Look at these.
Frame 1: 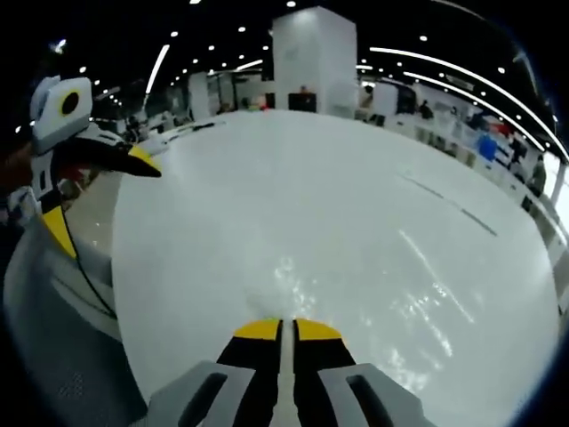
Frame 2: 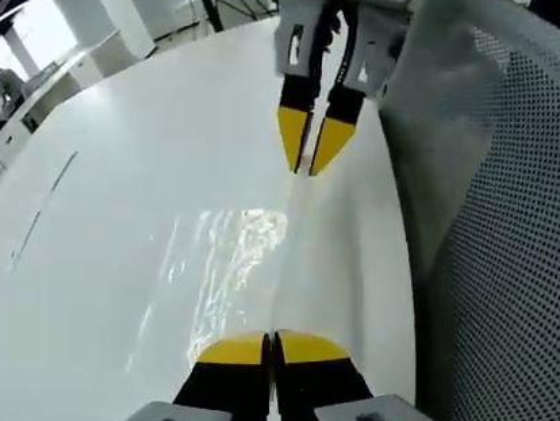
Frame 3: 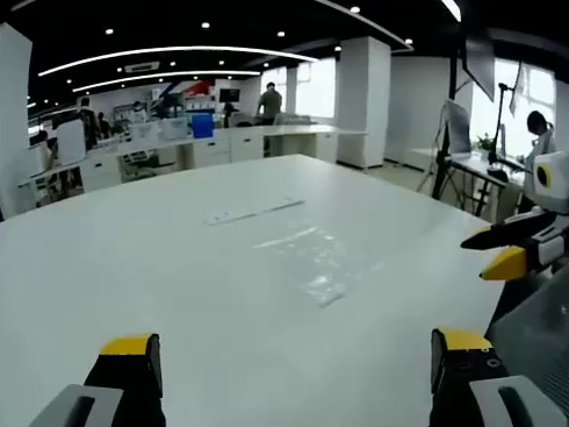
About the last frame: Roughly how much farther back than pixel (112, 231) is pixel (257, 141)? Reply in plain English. Pixel (257, 141) is farther by 215 cm.
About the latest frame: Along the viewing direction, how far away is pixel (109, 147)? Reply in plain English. Looks like 227 cm.
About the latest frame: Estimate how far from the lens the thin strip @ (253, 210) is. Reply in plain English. The camera is 67 cm from the thin strip @ (253, 210).
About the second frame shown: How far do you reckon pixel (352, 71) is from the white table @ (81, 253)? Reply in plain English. It's about 36 cm.
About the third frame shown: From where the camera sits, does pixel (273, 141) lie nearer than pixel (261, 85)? Yes.
